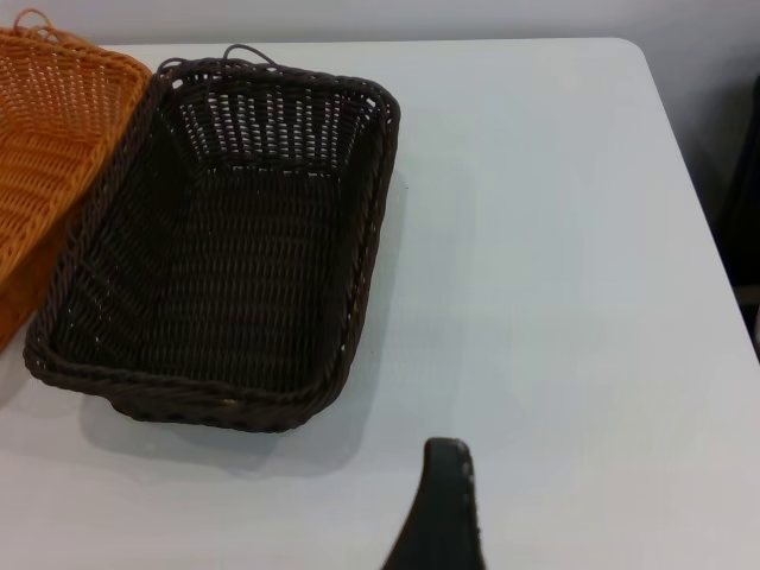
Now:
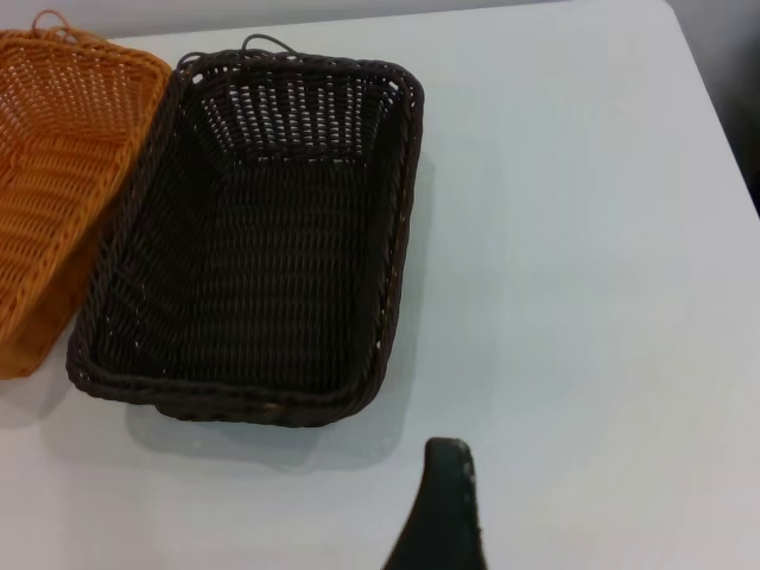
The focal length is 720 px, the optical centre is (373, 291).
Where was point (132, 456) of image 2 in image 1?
[84, 453]
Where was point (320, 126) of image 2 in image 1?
[296, 139]
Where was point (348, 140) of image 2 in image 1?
[324, 154]
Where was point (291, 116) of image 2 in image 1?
[268, 127]
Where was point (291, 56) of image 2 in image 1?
[271, 68]
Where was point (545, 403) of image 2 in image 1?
[505, 418]
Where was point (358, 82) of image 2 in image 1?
[336, 97]
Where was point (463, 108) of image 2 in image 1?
[438, 131]
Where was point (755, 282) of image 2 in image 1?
[712, 311]
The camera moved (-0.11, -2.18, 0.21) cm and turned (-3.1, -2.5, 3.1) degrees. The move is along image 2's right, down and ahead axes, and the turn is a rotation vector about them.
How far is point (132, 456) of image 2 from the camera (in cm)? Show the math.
In image 1: (84, 453)
Lens distortion: small
With the camera's turn undone = (84, 453) rotated by (3.1, 2.5, -3.1) degrees = (131, 424)
Parallax in y = 424 − 456 = -32 px
Pixels from centre = 424 − 291 = 133 px
Depth = (focal length × move down − pixels from centre × move ahead) ÷ parallax = (720 × (-2.18) − 133 × 0.21) ÷ (-32) = (-1569.6 − 27.93) ÷ (-32) = -1597.53 ÷ (-32) = 49.9 cm
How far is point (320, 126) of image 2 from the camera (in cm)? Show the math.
In image 1: (296, 139)
Lens distortion: small
With the camera's turn undone = (296, 139) rotated by (3.1, 2.5, -3.1) degrees = (318, 102)
Parallax in y = 102 − 126 = -24 px
Pixels from centre = 102 − 291 = -189 px
Depth = (focal length × move down − pixels from centre × move ahead) ÷ parallax = (720 × (-2.18) − (-189) × 0.21) ÷ (-24) = (-1569.6 − (-39.69)) ÷ (-24) = -1529.91 ÷ (-24) = 63.7 cm
